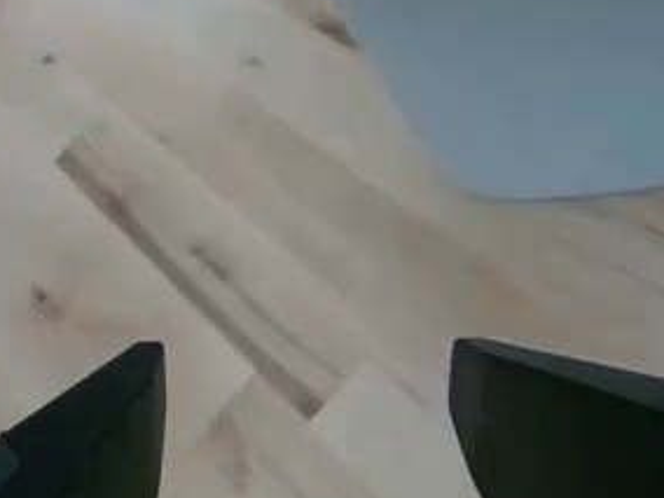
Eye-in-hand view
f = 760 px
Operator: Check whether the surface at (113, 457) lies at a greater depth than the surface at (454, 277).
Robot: no
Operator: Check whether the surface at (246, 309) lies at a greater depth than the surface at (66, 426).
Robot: yes
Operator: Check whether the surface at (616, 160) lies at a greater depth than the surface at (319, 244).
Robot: no
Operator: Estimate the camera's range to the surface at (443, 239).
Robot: ~29.8 cm
